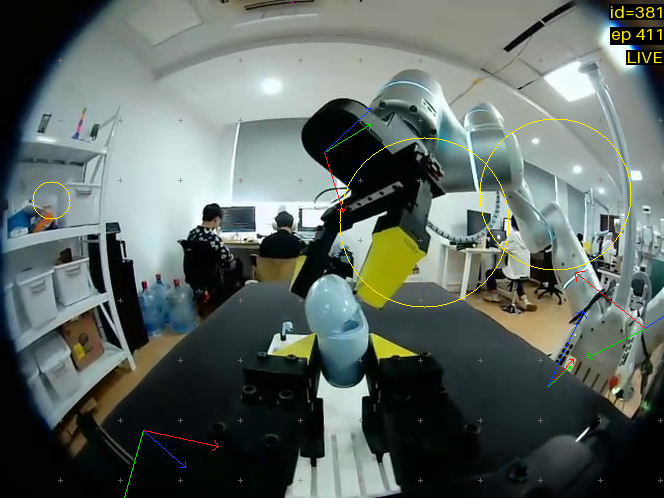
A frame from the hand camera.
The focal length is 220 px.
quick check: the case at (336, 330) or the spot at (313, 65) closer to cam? the case at (336, 330)
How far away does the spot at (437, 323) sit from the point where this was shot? 1.4 feet, roughly.
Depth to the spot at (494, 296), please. Maybe 7.9 feet.
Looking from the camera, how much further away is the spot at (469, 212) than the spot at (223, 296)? It's 1.9 feet farther away.
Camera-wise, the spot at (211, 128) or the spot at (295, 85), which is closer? It looks like the spot at (295, 85) is nearer.
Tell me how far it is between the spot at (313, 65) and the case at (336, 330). Around 7.7 feet.
